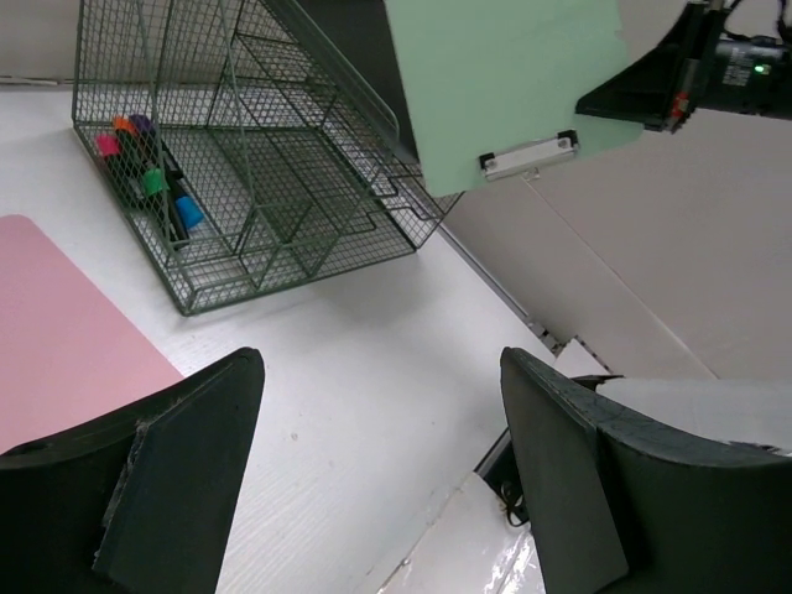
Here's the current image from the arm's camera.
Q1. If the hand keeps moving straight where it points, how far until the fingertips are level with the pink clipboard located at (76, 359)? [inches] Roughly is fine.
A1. 6 inches

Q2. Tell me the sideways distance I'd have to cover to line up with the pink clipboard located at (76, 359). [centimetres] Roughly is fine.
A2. 28 centimetres to the left

